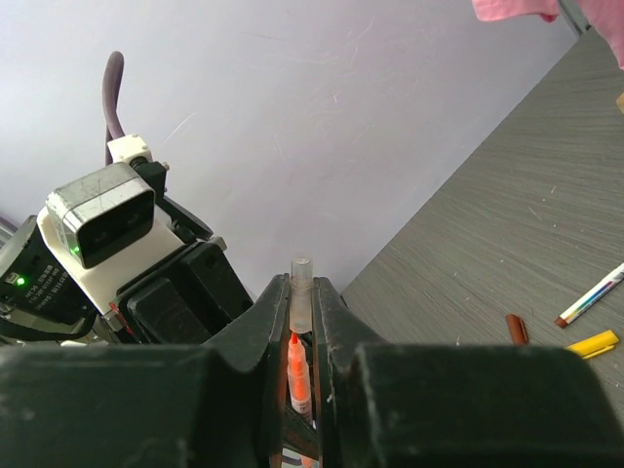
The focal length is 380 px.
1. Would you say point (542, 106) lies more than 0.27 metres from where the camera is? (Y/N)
Y.
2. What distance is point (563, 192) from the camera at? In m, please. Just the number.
0.482
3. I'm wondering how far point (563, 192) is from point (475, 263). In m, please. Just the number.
0.139
